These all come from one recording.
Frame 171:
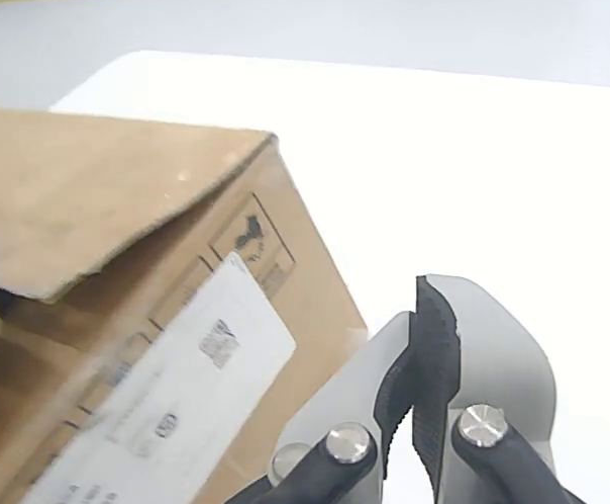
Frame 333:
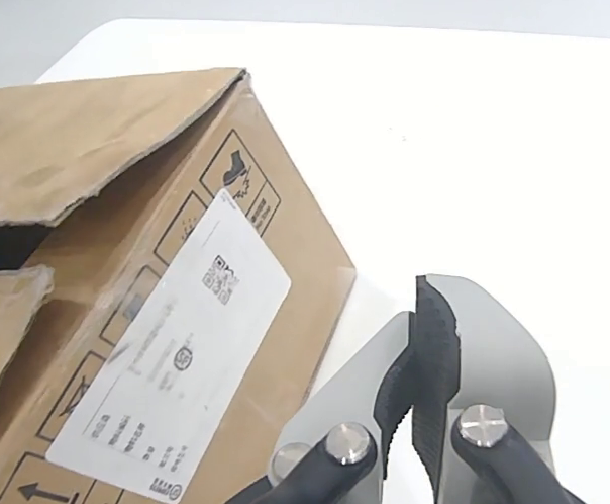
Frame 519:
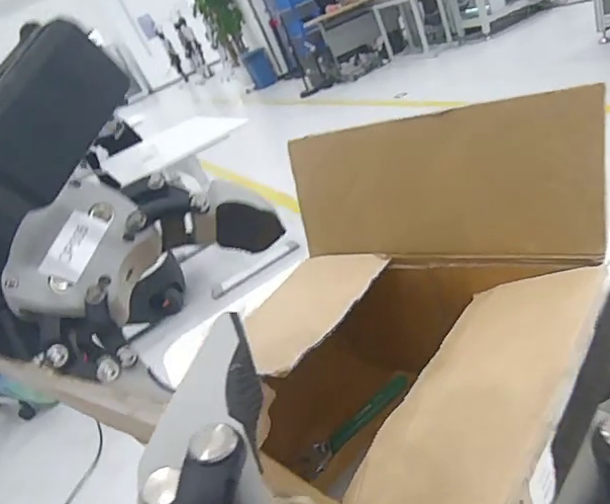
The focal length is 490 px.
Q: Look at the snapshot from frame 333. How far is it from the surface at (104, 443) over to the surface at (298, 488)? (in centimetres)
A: That's roughly 13.9 cm.
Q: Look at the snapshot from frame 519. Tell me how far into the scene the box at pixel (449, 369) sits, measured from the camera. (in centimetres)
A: Estimated at 29.2 cm.
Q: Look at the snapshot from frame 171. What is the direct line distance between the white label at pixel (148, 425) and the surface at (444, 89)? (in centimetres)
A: Roughly 44.3 cm in a straight line.
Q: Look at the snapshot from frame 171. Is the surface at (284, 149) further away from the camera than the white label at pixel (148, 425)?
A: yes
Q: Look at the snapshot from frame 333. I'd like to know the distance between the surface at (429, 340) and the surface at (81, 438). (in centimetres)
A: About 13.8 cm apart.
